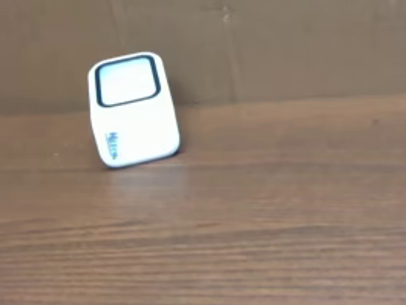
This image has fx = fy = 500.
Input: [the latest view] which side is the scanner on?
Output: left
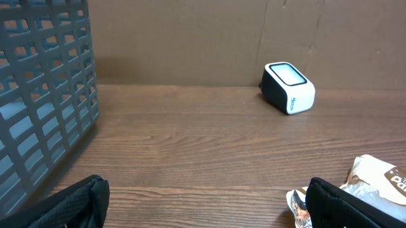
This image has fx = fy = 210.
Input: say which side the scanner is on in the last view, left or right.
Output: right
